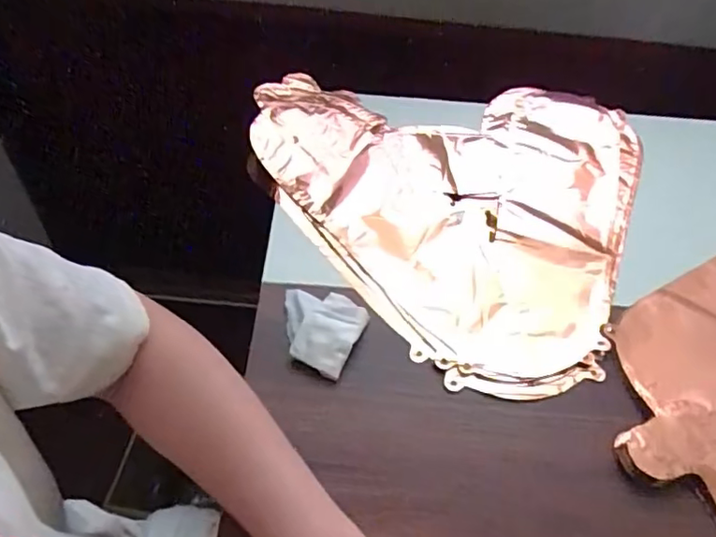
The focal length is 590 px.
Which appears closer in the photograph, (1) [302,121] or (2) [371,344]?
(2) [371,344]

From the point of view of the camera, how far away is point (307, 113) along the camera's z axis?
628 millimetres

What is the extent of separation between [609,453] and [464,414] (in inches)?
4.09

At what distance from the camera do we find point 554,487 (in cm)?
40.0

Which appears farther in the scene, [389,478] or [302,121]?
[302,121]

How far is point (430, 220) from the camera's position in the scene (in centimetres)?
53.6

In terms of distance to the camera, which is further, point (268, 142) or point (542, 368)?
point (268, 142)

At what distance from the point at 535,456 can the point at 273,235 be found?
0.28 metres

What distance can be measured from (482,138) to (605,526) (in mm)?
399

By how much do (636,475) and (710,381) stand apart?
0.353ft

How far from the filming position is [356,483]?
0.39 metres

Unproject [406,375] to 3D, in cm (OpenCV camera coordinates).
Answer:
(3.7, 8.1, 44.5)

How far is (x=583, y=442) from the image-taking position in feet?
1.39

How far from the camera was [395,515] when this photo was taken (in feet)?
1.25

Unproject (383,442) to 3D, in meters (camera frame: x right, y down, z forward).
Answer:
(0.018, 0.121, 0.411)

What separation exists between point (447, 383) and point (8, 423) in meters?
0.28

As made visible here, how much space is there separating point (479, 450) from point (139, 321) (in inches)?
9.60

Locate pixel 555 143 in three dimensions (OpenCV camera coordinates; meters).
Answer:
(0.212, -0.134, 0.633)

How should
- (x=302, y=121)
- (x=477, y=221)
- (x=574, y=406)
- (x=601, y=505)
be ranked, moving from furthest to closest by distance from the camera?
(x=302, y=121) → (x=477, y=221) → (x=574, y=406) → (x=601, y=505)

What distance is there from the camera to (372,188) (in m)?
0.56

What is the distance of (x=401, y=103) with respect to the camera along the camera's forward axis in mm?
668

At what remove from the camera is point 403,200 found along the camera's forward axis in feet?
1.79

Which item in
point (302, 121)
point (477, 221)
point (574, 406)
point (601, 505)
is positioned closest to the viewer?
point (601, 505)
